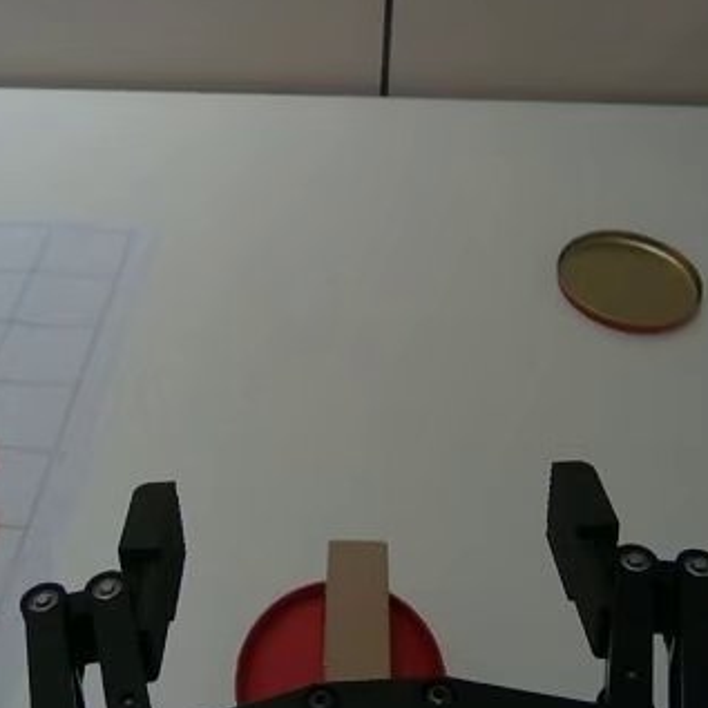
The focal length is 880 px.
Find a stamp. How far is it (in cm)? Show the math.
Location: (356, 595)
Endpoints: (327, 610), (389, 610)
Size in the image = 389 − 327 = 62 px
Real size ≈ 1.8 cm
Depth = focal length × real size / size in the image = 880 × 1.8 / 62 = 25.5 cm
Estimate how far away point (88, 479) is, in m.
0.33
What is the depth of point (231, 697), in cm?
27.0
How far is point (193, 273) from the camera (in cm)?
40.4
